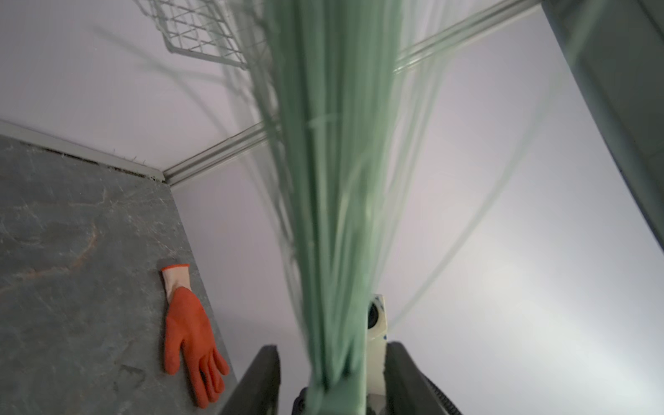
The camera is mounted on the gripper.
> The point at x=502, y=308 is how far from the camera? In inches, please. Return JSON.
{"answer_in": 23.2}
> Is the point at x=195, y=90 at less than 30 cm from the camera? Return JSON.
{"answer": false}
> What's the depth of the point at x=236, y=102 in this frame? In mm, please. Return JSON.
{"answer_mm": 537}
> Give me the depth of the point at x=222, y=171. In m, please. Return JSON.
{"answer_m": 0.670}
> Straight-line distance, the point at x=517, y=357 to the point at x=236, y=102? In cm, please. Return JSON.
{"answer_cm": 72.7}
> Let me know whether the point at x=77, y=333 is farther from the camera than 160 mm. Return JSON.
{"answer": true}
